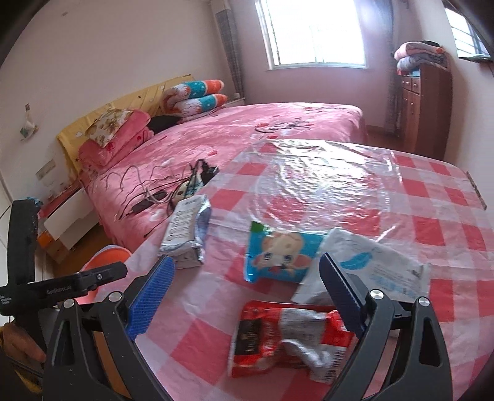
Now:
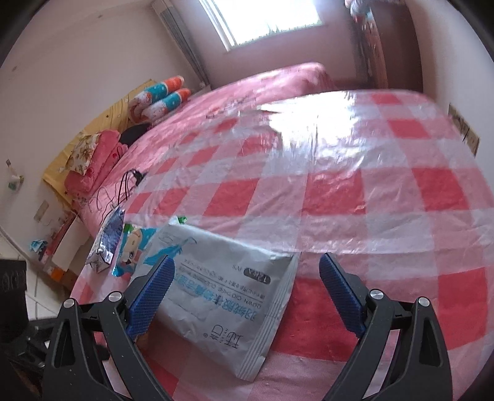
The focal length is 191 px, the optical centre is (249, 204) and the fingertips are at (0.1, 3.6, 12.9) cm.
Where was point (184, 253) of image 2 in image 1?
[375, 259]
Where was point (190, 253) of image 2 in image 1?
[379, 260]
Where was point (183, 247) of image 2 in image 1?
[372, 254]
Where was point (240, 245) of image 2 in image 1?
[404, 256]
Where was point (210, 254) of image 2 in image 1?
[391, 261]
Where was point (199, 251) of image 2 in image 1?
[384, 258]
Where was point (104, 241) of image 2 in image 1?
[198, 234]
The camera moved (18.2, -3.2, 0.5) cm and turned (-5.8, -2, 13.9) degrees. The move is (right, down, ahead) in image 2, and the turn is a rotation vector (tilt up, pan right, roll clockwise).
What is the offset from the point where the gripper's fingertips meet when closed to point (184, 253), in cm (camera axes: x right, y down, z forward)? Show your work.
In image 1: (375, 259)
Lens distortion: too large to triangulate
Estimated depth ≈ 14.0 cm
Right of the camera ≈ -5.1 cm
Down from the camera ≈ 3.8 cm
From the fingertips = (right, down, depth) - fingertips = (-5.1, 3.8, 14.0) - (0.1, 3.6, 12.9) = (-5.2, 0.2, 1.1) cm
Between the fingers? no
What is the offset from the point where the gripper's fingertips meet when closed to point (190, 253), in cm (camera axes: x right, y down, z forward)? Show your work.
In image 1: (379, 260)
Lens distortion: too large to triangulate
Estimated depth ≈ 13.9 cm
Right of the camera ≈ -4.6 cm
Down from the camera ≈ 3.8 cm
From the fingertips = (right, down, depth) - fingertips = (-4.6, 3.8, 13.9) - (0.1, 3.6, 12.9) = (-4.7, 0.2, 1.0) cm
Between the fingers? maybe
